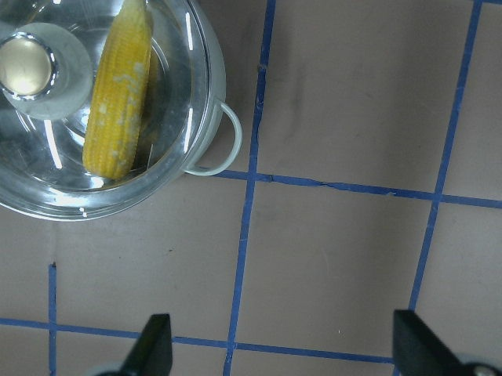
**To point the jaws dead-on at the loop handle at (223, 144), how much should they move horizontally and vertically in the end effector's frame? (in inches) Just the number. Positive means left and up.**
+1.9, +3.3

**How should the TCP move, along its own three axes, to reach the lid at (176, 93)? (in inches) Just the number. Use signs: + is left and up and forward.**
+3.7, +5.4, +9.4

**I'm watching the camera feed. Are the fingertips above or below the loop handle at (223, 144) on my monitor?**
below

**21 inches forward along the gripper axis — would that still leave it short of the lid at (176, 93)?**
no

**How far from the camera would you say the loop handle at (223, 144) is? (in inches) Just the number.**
17.4

